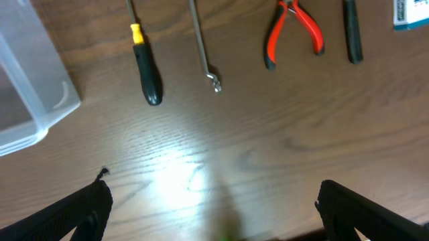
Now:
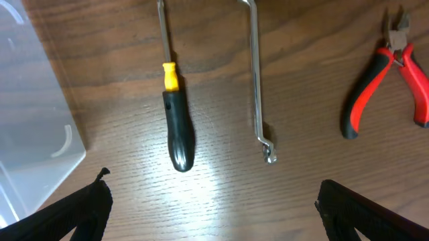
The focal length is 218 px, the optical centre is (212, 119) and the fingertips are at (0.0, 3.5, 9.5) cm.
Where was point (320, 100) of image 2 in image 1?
[246, 43]
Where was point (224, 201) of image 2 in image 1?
[191, 132]
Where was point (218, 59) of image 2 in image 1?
[169, 20]
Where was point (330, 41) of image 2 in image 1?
[245, 0]
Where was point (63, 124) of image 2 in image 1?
[61, 81]
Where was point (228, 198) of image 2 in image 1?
[194, 129]
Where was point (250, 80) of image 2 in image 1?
[194, 33]
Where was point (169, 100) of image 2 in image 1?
[137, 51]
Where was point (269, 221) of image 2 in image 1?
[227, 145]
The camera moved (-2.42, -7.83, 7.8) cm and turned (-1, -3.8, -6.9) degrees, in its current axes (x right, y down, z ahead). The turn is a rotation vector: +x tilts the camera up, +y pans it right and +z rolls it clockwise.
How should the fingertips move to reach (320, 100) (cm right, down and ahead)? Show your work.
Match in image 1: (246, 43)
Lens distortion: small
Without the rotation = (246, 43) rotated by (1, 3.8, 6.9) degrees = (271, 43)
Parallax in y = 43 - 100 = -57 px
Pixels from centre = 43 - 119 = -76 px
Depth = (focal length * move down - pixels from centre * move ahead) / parallax = (218 * (-7.83) - (-76) * 7.8) / (-57) = (-1706.94 - (-592.8)) / (-57) = -1114.14 / (-57) = 19.5 cm
Right of the camera = (x - centre x) * depth / focal length = (320 - 212) * 19.5 / 218 = 9.7 cm
Down from the camera = (y - centre y) * depth / focal length = (100 - 119) * 19.5 / 218 = -1.7 cm
From the fingertips = (right, down, depth) - fingertips = (9.7, -1.7, 19.5) - (0.0, 3.5, 9.5) = (9.7, -5.2, 10.0) cm
If I closed now, would that point be between the fingertips? no
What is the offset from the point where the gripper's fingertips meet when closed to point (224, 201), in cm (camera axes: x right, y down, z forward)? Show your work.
Match in image 1: (191, 132)
Lens distortion: small
Without the rotation = (191, 132) rotated by (1, 3.8, 6.9) degrees = (204, 126)
Parallax in y = 126 - 201 = -75 px
Pixels from centre = 126 - 119 = 7 px
Depth = (focal length * move down - pixels from centre * move ahead) / parallax = (218 * (-7.83) - 7 * 7.8) / (-75) = (-1706.94 - 54.6) / (-75) = -1761.54 / (-75) = 23.5 cm
Right of the camera = (x - centre x) * depth / focal length = (224 - 212) * 23.5 / 218 = 1.3 cm
Down from the camera = (y - centre y) * depth / focal length = (201 - 119) * 23.5 / 218 = 8.8 cm
From the fingertips = (right, down, depth) - fingertips = (1.3, 8.8, 23.5) - (0.0, 3.5, 9.5) = (1.3, 5.3, 14.0) cm
If I closed now, would that point be between the fingertips? no
